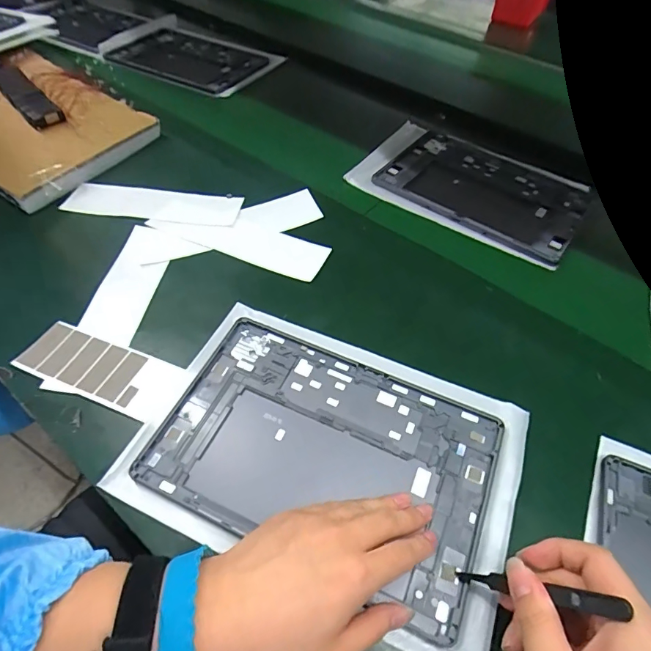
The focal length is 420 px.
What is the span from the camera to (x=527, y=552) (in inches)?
9.68

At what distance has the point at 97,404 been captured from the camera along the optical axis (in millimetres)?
361

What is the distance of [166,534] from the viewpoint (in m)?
0.304

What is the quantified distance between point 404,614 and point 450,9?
1425mm

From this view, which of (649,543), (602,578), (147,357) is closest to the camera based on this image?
(602,578)

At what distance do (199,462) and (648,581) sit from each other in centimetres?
33.3

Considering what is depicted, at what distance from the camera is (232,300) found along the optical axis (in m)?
0.426

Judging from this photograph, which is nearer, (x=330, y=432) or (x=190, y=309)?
(x=330, y=432)

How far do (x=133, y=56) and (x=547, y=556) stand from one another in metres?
0.941

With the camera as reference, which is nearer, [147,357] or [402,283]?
[147,357]

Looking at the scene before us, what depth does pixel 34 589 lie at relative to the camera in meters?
0.223

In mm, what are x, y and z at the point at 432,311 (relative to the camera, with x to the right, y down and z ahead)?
(105, -13, 415)

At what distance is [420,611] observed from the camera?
0.277m

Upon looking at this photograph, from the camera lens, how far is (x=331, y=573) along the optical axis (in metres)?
0.232

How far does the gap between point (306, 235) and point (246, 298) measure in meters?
0.117

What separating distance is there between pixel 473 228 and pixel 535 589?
1.291ft

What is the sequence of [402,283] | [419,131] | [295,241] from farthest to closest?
[419,131] > [295,241] > [402,283]

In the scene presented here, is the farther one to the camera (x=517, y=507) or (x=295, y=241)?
(x=295, y=241)

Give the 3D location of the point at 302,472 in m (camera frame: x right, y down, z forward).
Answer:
(-0.018, 0.114, 0.327)

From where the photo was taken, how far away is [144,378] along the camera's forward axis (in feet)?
1.235

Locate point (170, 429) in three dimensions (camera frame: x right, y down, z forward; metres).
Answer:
(-0.127, 0.085, 0.346)

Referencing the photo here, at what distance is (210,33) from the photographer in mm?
861

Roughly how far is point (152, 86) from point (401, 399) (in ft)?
2.277
